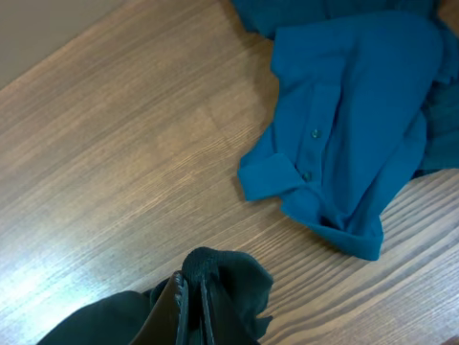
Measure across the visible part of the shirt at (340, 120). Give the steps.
True size ~ 18.7 cm
Edges: (277, 101), (424, 147)
Size in pixels = sqrt((424 - 277)**2 + (147 - 101)**2) = 154 px
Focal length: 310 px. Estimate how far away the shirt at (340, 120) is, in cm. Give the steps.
Depth = focal length * true size / size in pixels = 310 * 18.7 / 154 = 37.6 cm
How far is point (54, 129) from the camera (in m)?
0.558
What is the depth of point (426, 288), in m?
0.375
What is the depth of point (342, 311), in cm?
38.8
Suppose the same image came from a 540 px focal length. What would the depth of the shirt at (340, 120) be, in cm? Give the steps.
Depth = focal length * true size / size in pixels = 540 * 18.7 / 154 = 65.6 cm
